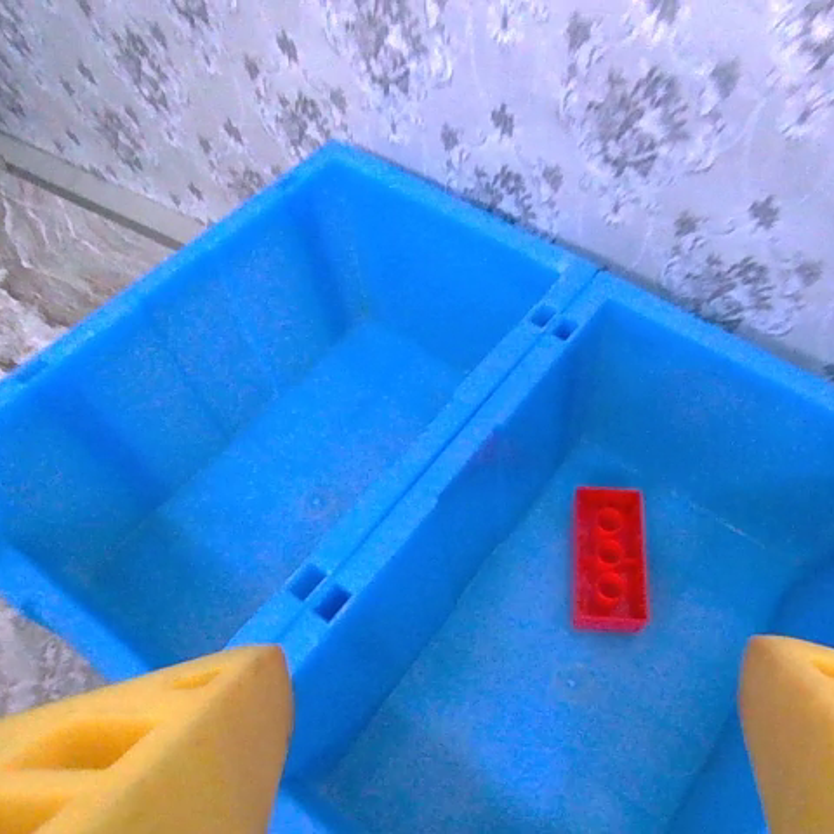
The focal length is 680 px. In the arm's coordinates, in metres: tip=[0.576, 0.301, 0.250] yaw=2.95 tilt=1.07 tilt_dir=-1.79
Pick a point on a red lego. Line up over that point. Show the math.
Red lego: pixel (608, 555)
Where the gripper would land: (499, 825)
Error right in the image ~ 0.051 m
Error up in the image ~ 0.107 m
Image right, in the arm's axes = (cos(yaw), sin(yaw)) = (cos(2.95), sin(2.95)) = (-0.982, 0.190)
Image up, in the arm's axes = (-sin(yaw), cos(yaw)) = (-0.190, -0.982)
Move = error right * image right + error up * image up = 0.051 * (-0.982, 0.190) + 0.107 * (-0.190, -0.982) = (-0.070, -0.095) m
New position = tip + move = (0.576, 0.301) + (-0.070, -0.095) = (0.506, 0.206) m
Length of the move = sqrt((-0.070)**2 + (-0.095)**2) = 0.118 m
Lined up before moving (within 0.02 m)? 0.118 >= 0.02, so no
